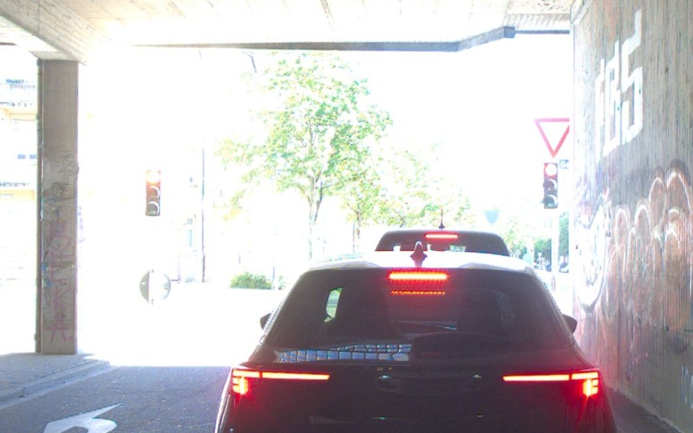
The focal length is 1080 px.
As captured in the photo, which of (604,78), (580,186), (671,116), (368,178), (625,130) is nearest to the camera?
(671,116)

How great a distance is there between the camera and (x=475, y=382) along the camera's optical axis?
424cm

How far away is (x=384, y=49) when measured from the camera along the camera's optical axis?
17736 millimetres

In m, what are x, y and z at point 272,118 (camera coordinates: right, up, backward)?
(-4.01, 5.19, -60.66)

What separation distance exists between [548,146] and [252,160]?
3797 cm

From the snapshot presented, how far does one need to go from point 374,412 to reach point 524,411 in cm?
62

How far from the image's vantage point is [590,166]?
557 inches

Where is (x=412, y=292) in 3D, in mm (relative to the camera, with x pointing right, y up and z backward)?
(291, -322, -4766)

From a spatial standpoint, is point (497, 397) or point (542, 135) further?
point (542, 135)

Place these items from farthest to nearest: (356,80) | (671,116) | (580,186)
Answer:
(356,80), (580,186), (671,116)

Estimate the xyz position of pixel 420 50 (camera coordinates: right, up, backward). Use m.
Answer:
(1.22, 2.60, -17.69)

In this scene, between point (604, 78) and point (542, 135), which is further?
point (542, 135)

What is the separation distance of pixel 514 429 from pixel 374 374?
0.62 meters

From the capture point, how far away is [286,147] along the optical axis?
6066 centimetres

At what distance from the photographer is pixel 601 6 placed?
13.4m

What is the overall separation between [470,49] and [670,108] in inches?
318

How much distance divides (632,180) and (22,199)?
136 ft

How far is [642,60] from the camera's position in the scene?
10799 mm

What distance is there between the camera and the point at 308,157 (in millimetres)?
55290

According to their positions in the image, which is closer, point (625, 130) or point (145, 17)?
point (625, 130)

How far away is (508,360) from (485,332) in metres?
0.25

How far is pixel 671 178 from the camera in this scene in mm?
9459

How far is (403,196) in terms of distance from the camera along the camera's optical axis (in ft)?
226
